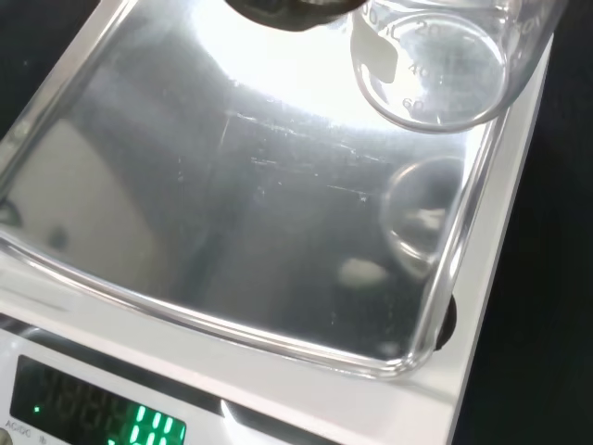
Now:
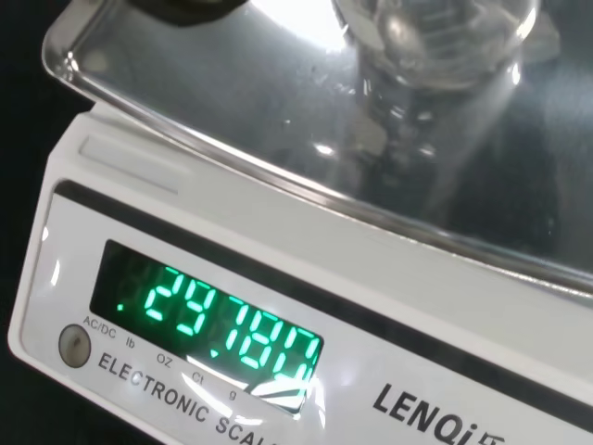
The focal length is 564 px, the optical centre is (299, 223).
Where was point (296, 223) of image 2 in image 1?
[166, 329]
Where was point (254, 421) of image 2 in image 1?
out of view
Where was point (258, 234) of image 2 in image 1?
[137, 340]
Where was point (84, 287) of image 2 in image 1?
[5, 396]
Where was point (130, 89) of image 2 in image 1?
[27, 233]
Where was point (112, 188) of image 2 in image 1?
[21, 312]
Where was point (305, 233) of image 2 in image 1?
[173, 336]
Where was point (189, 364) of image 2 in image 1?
out of view
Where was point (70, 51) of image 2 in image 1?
out of view
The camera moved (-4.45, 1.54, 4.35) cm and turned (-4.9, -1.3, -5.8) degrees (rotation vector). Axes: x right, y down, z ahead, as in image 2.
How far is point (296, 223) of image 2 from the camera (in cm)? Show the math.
Same point in image 1: (166, 329)
Lens distortion: small
With the camera's turn undone = (166, 329) rotated by (4.9, 1.3, 5.8) degrees = (173, 266)
Disparity in x = 173 - 296 = -123 px
Pixels from centre = 173 - 299 = -126 px
Depth = (focal length × move right - pixels from centre × move ahead) / disparity = (564 × (-4.45) - (-126) × 4.35) / (-123) = (-2509.8 - (-548.1)) / (-123) = -1961.7 / (-123) = 15.9 cm
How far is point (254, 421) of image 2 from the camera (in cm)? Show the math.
Same point in image 1: out of view, so can't triangulate
Estimated depth ≈ 16.6 cm
